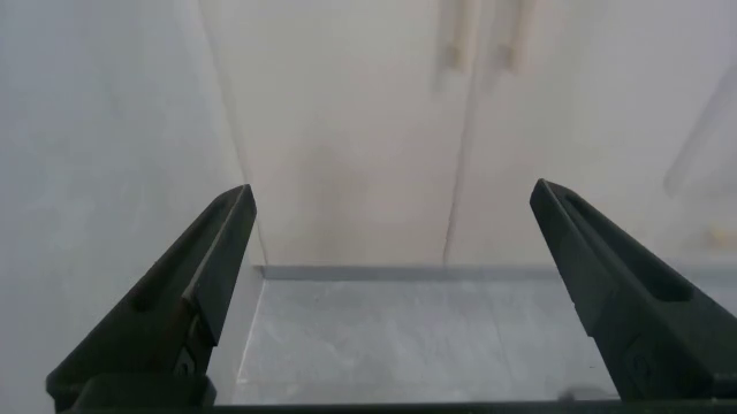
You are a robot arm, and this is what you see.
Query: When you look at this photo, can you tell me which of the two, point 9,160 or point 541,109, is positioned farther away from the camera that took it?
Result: point 541,109
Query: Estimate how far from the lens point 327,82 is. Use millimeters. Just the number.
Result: 565
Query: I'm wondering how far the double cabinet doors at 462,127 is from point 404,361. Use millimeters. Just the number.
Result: 479
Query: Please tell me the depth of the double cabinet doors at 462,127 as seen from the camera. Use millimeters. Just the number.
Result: 616
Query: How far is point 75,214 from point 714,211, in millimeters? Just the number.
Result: 1068
